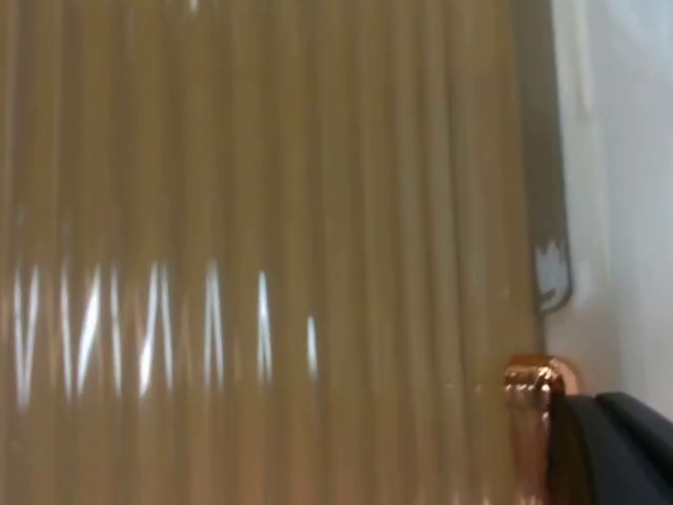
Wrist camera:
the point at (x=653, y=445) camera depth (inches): 3.8
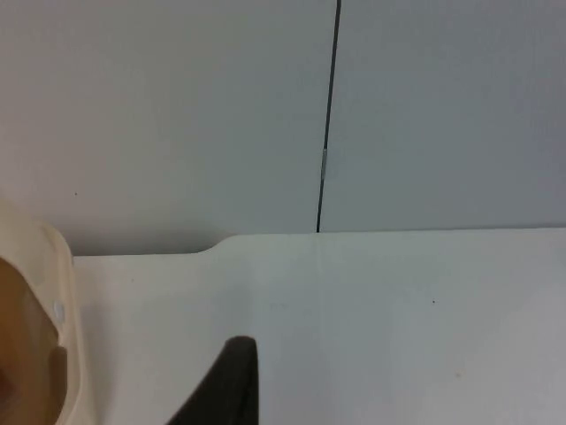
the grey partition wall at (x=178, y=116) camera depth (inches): 22.1
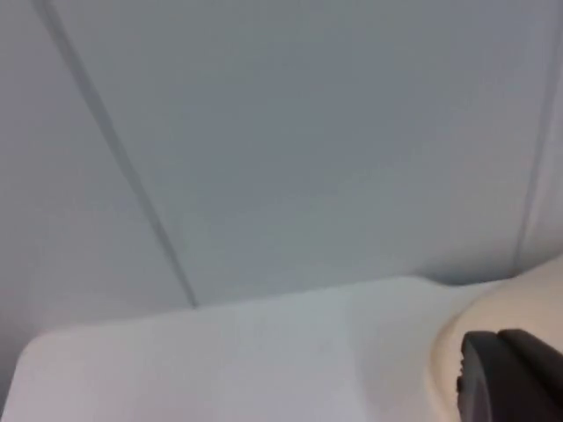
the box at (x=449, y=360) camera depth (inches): 15.6
